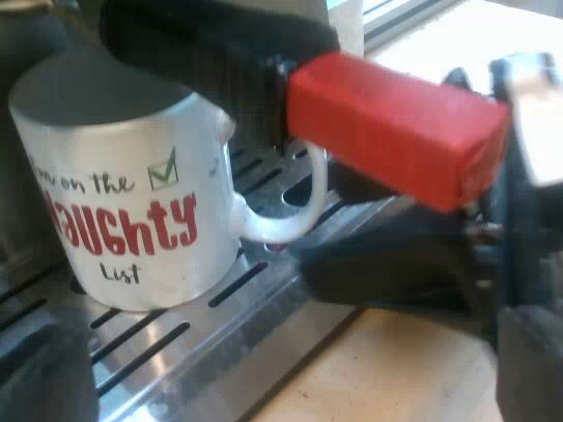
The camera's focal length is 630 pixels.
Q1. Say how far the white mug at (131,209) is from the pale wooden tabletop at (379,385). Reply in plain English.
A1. ~0.152 metres

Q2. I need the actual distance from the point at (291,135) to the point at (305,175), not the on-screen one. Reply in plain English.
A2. Somewhere around 0.199 metres.

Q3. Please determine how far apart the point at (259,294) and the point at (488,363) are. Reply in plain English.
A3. 0.124 metres

